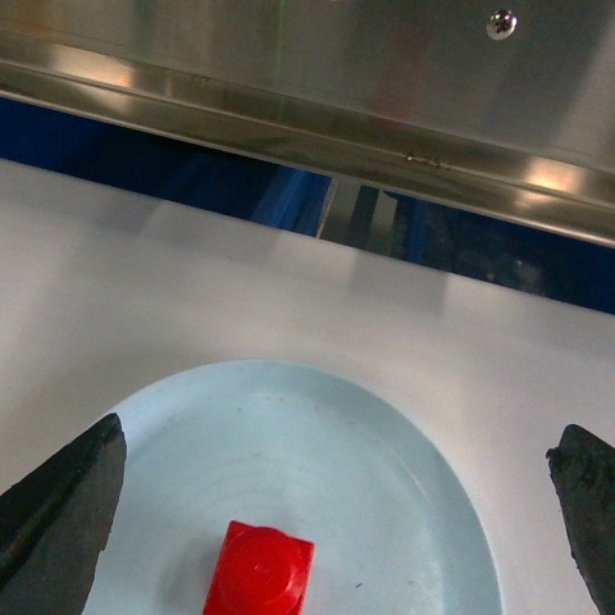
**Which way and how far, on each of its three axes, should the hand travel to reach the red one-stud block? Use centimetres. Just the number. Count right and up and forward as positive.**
(-1.9, -7.1, 1.6)

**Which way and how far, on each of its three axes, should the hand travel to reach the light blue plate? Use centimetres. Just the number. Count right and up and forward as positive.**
(3.1, -10.4, 8.6)

